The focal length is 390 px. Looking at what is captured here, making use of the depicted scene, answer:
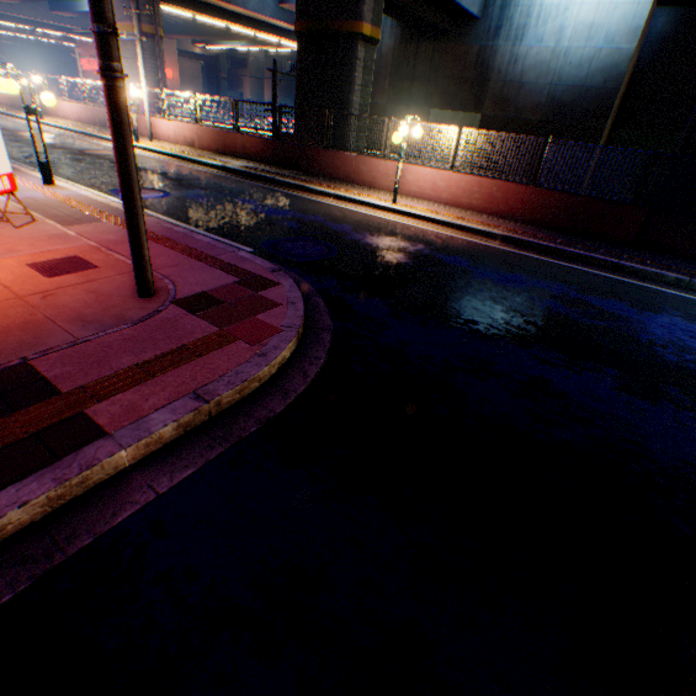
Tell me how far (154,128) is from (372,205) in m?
14.7

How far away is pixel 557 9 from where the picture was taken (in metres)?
17.6

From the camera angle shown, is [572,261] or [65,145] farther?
[65,145]

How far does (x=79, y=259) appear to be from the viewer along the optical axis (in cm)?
586

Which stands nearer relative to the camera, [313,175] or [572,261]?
[572,261]

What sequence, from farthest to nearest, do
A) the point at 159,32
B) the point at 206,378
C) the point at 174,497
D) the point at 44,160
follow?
the point at 159,32 > the point at 44,160 > the point at 206,378 > the point at 174,497

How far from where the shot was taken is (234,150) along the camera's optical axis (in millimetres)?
17176

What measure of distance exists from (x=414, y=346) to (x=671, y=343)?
13.8 ft

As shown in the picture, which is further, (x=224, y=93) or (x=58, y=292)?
(x=224, y=93)

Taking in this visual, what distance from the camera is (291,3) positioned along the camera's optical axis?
81.2 feet

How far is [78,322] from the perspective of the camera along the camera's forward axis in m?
4.35

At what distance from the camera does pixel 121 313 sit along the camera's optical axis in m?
4.61

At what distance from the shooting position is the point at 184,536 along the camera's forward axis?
103 inches

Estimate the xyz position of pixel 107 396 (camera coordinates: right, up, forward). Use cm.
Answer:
(-205, -40, 337)

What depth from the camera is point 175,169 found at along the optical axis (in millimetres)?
14669

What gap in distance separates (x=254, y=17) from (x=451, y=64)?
550 inches

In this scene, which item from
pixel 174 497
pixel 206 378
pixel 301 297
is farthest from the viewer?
pixel 301 297

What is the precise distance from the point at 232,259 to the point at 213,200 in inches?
218

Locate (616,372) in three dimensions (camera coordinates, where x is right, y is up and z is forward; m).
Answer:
(3.45, -0.31, 5.07)

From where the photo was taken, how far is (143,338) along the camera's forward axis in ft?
13.8

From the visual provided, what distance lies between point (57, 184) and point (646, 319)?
13227mm

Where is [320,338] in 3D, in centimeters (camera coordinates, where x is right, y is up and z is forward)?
(-35, 13, 500)

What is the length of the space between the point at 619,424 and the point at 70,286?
6.67 metres
